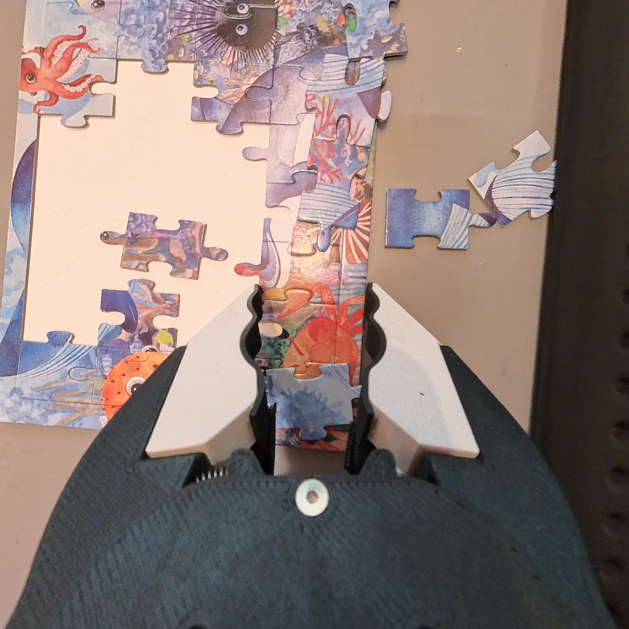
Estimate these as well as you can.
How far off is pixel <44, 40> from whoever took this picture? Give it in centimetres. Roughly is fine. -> 16 centimetres
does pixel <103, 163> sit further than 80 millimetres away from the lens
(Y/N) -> Y
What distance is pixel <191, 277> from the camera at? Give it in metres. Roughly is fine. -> 0.15 metres
